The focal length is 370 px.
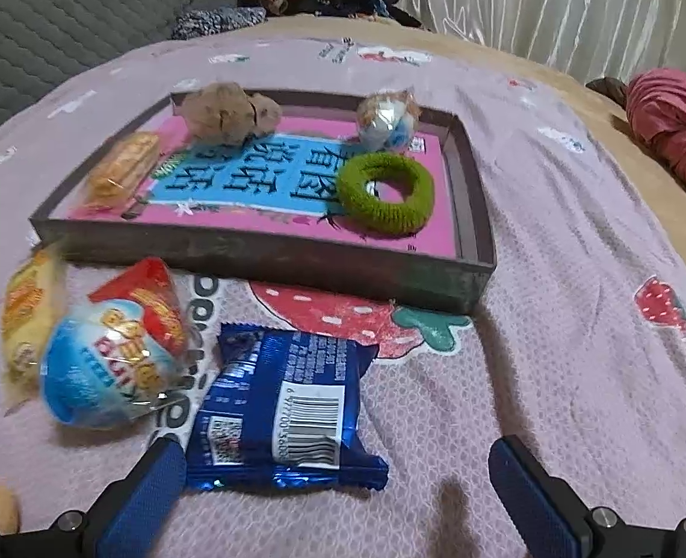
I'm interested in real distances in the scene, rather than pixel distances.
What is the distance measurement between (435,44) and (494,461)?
1144 mm

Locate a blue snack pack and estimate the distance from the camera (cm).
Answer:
[282,412], 11.4 cm

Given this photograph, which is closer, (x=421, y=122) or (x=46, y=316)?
(x=46, y=316)

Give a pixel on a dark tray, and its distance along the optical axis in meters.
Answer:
(282,261), 0.191 meters

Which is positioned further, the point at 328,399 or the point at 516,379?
the point at 516,379

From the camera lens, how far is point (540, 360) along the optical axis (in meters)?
0.164

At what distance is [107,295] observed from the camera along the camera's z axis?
4.84 inches

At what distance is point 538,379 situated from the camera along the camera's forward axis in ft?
0.506

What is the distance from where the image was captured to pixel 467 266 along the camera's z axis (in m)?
0.178

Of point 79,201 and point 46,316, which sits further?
point 79,201

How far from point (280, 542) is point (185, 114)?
317mm

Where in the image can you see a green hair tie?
[383,191]

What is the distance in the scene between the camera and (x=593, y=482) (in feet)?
0.381

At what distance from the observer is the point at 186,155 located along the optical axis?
0.984 feet

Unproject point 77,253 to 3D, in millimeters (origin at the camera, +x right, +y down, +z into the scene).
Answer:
(-178, -24, 202)

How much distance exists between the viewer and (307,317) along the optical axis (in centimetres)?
18.2

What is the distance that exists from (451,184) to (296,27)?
41.26 inches

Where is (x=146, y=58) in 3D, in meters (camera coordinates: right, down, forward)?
(-0.398, -0.478, 0.591)

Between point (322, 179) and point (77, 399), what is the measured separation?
22.3 centimetres

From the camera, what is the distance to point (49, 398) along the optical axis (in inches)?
3.88
